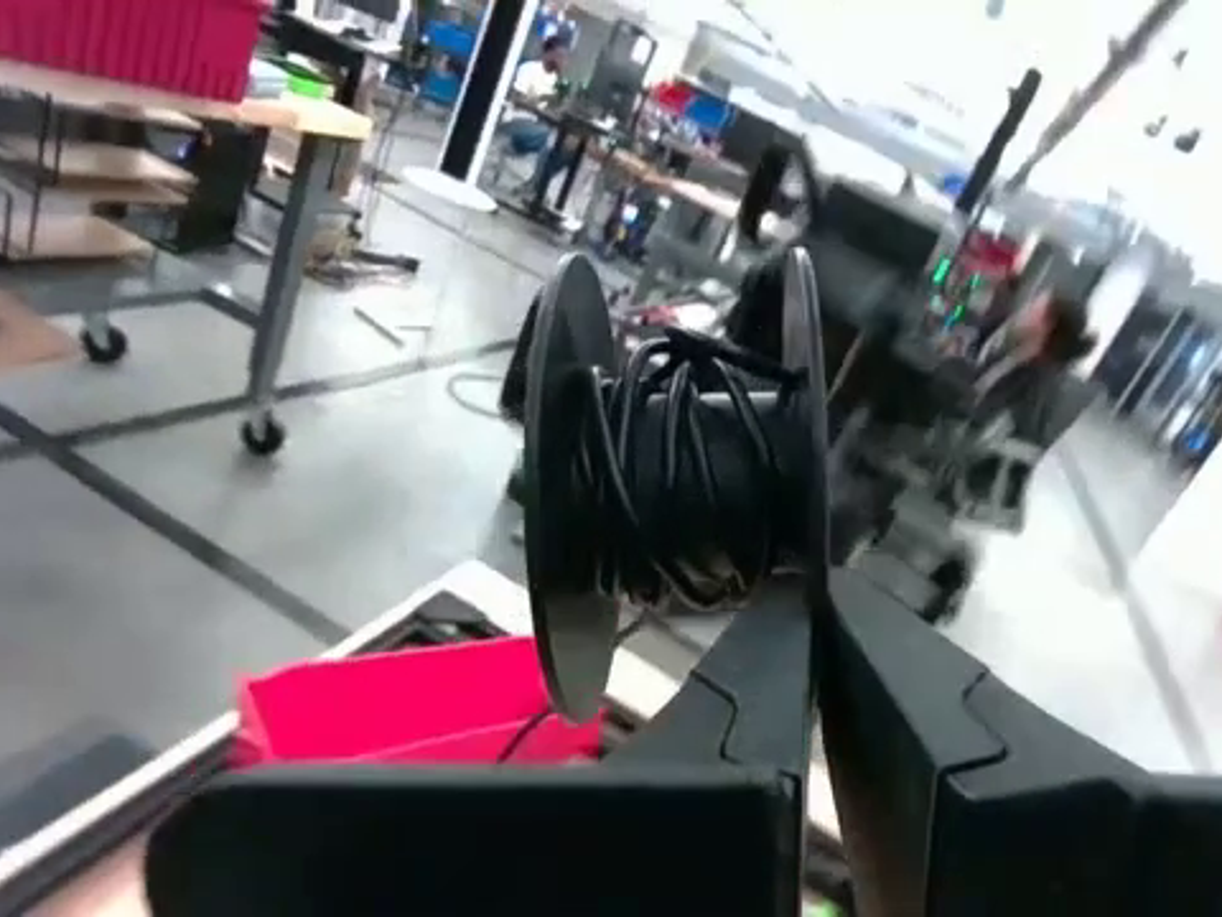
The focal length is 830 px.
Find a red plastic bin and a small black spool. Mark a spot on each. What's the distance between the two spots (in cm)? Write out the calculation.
Red plastic bin: at (169, 47), depth ≈ 140.7 cm
Small black spool: at (645, 523), depth ≈ 11.5 cm
Offset in the image plane ≈ 119.8 cm
Depth offset = 140.7 − 11.5 = 129.2 cm
Straight-line distance = √(offset in the image plane² + depth offset²) = √(119.8² + 129.2²) = 176.2 cm
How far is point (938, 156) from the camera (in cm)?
527.0
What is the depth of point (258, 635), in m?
1.791
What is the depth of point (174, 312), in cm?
283.5
